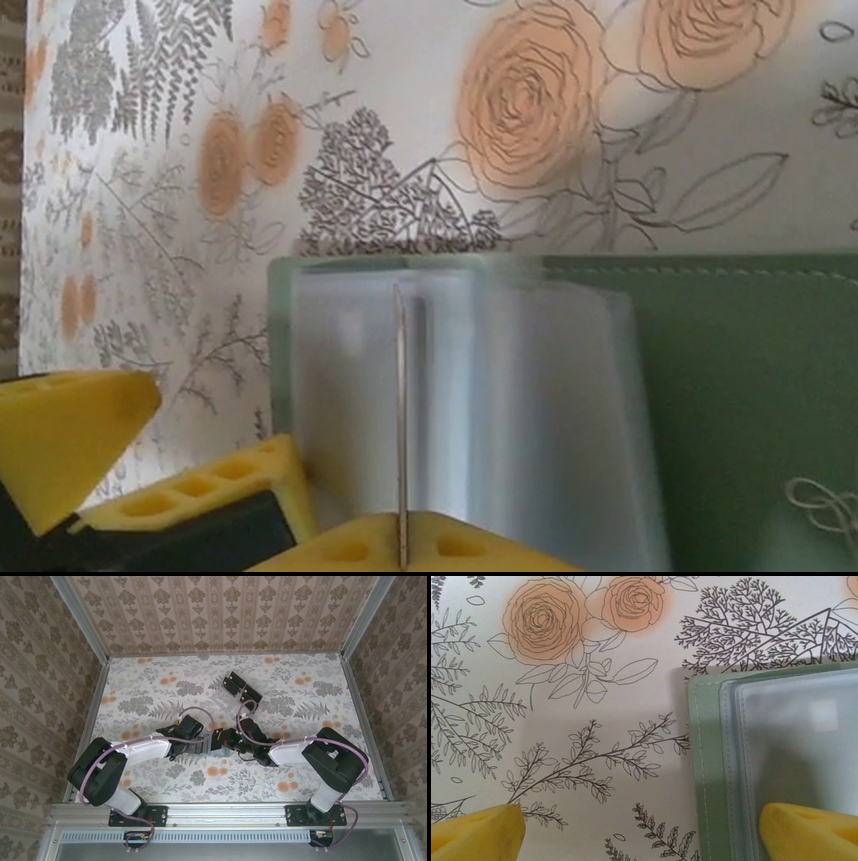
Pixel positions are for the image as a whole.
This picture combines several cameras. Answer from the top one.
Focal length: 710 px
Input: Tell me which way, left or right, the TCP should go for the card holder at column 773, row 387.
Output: right
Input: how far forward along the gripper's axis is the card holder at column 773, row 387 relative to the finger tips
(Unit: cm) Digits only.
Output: 2.0
